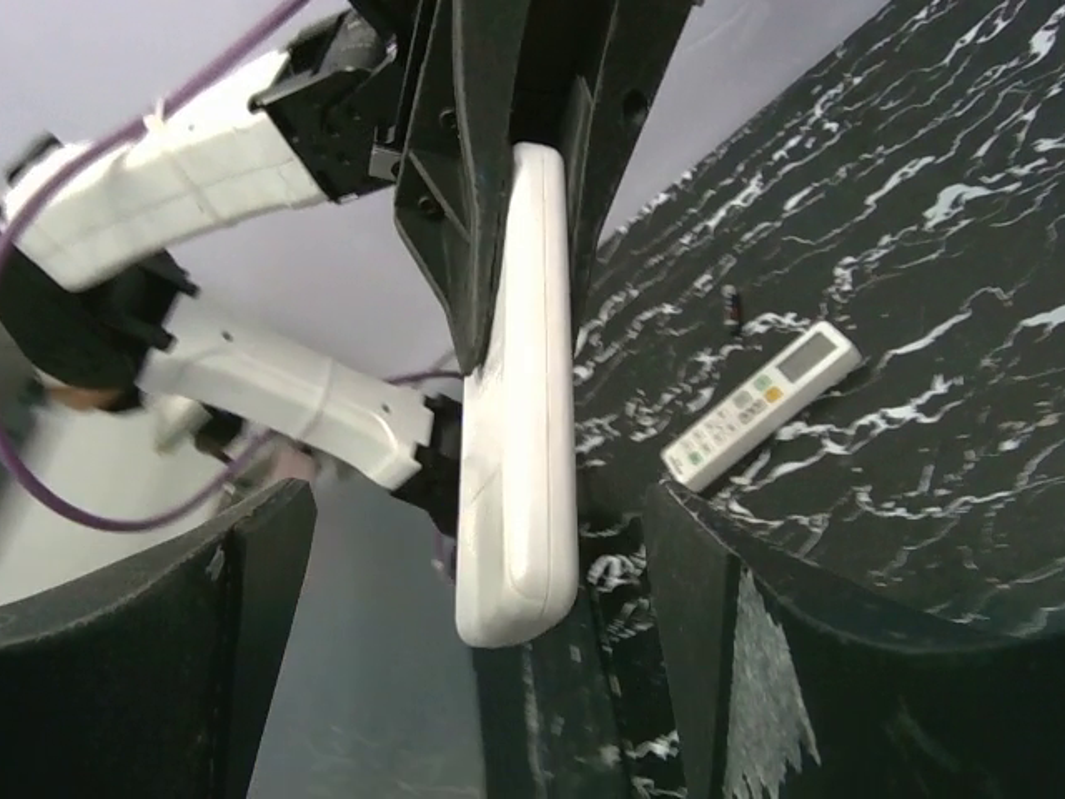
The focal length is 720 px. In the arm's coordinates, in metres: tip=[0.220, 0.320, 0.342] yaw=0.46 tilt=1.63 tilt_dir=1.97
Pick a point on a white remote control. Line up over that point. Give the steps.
White remote control: at (807, 370)
Spot straight below the gripper: (504, 511)
Offset right in the picture: about 0.016 m
Offset up in the picture: about 0.266 m
Picture right, in the arm's axes = (cos(yaw), sin(yaw)) = (cos(0.46), sin(0.46)) = (0.896, 0.444)
Picture up, in the arm's axes = (-sin(yaw), cos(yaw)) = (-0.444, 0.896)
Move = offset right * picture right + offset up * picture up = 0.016 * (0.896, 0.444) + 0.266 * (-0.444, 0.896) = (-0.104, 0.245) m
New position = tip + move = (0.220, 0.320) + (-0.104, 0.245) = (0.116, 0.565) m
Length of the move = sqrt((-0.104)^2 + 0.245^2) = 0.266 m
Lined up before the move (within 0.02 m)? 0.266 >= 0.02, so no
